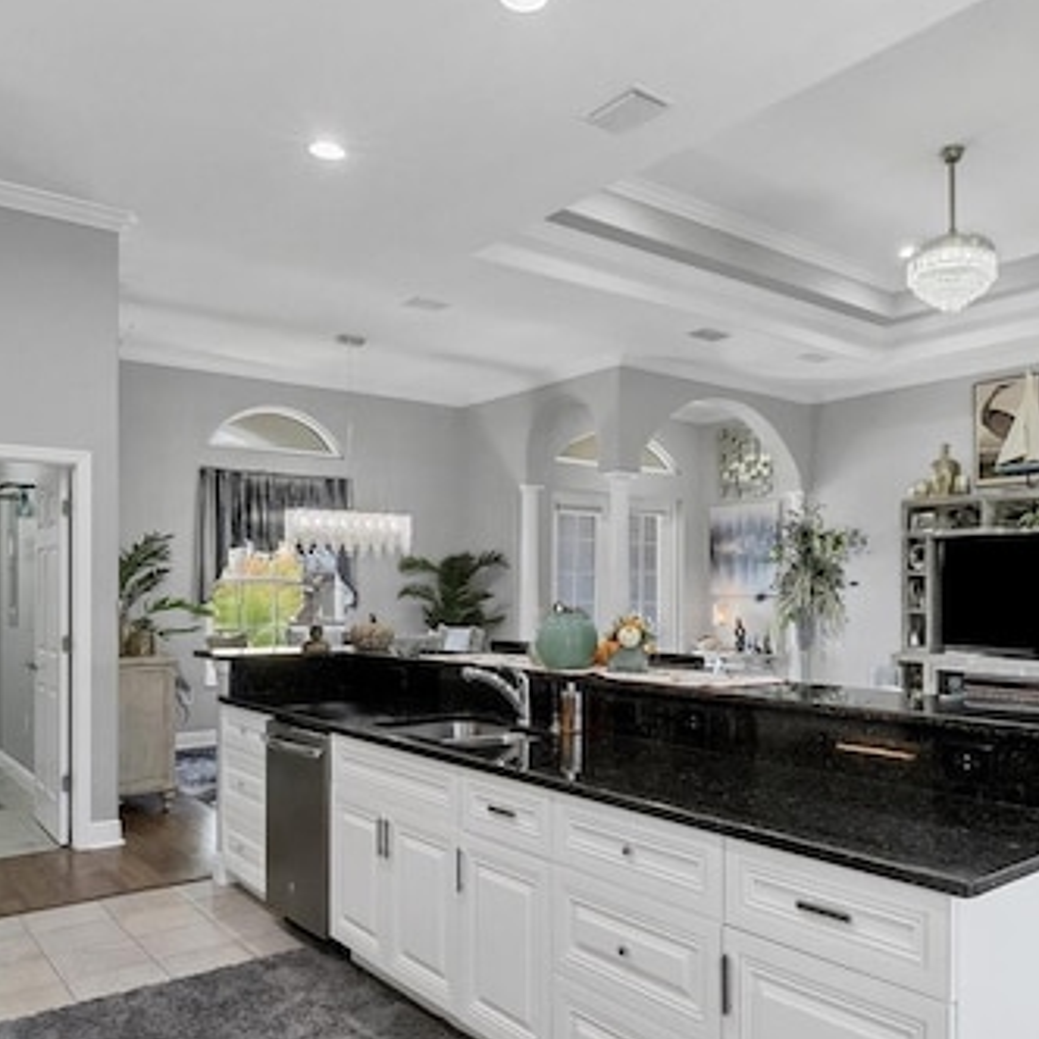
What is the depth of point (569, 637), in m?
3.537
